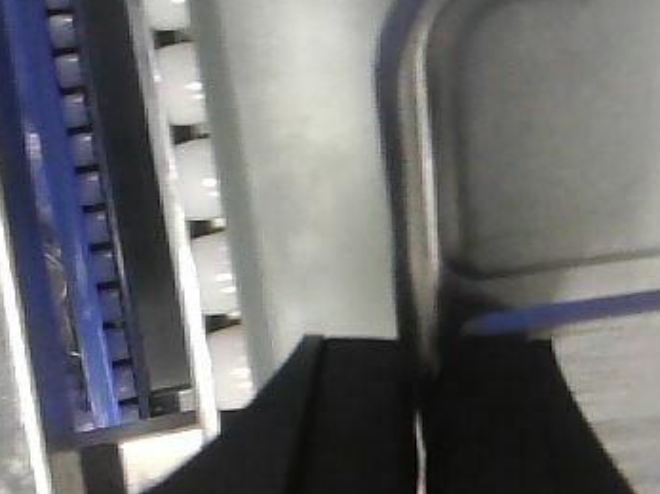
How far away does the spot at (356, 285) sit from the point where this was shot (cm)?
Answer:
approx. 29.9 cm
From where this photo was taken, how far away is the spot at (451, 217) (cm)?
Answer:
approx. 12.1 cm
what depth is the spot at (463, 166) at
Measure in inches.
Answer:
approx. 4.8 in
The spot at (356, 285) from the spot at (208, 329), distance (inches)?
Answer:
approx. 2.1 in
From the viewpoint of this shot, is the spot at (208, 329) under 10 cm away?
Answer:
nope
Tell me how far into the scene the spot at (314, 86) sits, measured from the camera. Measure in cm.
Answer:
approx. 30.5 cm
